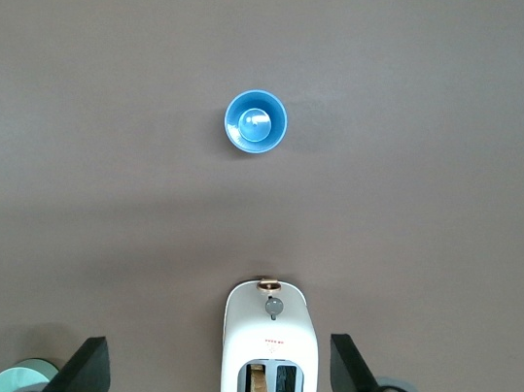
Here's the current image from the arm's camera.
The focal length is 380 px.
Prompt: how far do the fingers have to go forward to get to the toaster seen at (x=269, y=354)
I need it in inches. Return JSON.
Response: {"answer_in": 12.8}

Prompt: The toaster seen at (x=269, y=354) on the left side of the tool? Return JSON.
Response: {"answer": false}

